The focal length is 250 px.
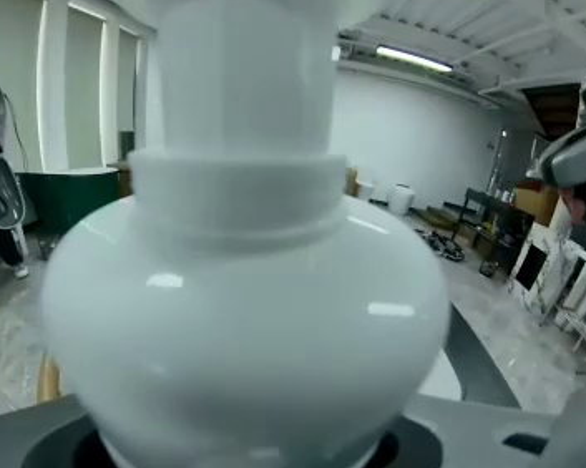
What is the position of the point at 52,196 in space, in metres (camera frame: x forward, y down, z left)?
(1.500, -0.372, 1.988)

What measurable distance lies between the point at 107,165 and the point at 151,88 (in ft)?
5.526

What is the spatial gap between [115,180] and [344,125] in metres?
4.071

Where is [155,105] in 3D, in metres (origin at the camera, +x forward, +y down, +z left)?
(3.440, -2.160, 2.116)

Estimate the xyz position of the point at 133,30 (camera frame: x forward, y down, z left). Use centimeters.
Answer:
(263.8, -306.9, 209.7)

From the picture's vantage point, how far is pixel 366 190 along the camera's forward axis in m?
4.617

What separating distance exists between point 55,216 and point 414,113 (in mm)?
5664

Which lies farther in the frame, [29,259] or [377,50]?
[377,50]

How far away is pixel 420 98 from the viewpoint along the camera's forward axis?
173.37 inches

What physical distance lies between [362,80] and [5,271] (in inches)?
224.46

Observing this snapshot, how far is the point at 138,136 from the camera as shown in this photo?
11.090 feet

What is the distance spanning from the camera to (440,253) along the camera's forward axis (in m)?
2.970

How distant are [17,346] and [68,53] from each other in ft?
9.987

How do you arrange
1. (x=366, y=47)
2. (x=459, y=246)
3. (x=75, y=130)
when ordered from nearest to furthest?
(x=75, y=130)
(x=459, y=246)
(x=366, y=47)

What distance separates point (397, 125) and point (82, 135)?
202.01 inches

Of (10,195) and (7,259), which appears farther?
(7,259)

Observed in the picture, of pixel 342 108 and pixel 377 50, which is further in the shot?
pixel 342 108

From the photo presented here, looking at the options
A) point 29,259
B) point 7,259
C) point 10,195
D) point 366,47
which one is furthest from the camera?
point 366,47

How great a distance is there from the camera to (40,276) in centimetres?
116.1

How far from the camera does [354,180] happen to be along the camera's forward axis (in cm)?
453.2

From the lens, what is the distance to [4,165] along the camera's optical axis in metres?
0.791

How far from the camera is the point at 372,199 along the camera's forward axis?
515.2 centimetres

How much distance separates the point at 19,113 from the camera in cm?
137.7
